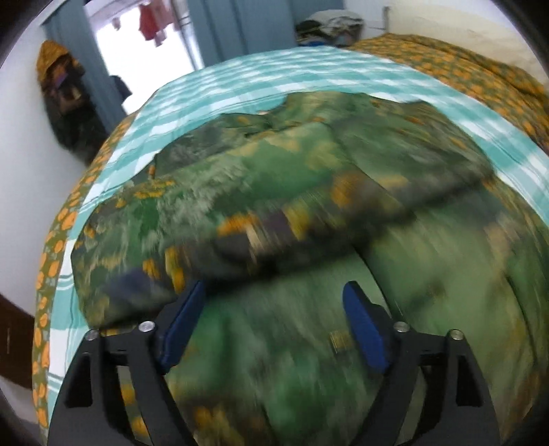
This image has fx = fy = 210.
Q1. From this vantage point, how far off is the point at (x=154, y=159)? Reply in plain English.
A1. From the lens, the point at (x=154, y=159) is about 0.294m away.

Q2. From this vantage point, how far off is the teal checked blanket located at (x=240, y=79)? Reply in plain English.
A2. From the lens, the teal checked blanket located at (x=240, y=79) is about 0.655m away.

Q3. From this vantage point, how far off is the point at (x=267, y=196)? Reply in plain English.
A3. From the lens, the point at (x=267, y=196) is about 0.171m away.

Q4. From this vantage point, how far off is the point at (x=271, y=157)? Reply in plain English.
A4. From the lens, the point at (x=271, y=157) is about 0.205m away.

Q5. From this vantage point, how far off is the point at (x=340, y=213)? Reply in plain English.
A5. From the lens, the point at (x=340, y=213) is about 0.151m away.

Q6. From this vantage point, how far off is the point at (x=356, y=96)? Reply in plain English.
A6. From the lens, the point at (x=356, y=96) is about 0.306m away.

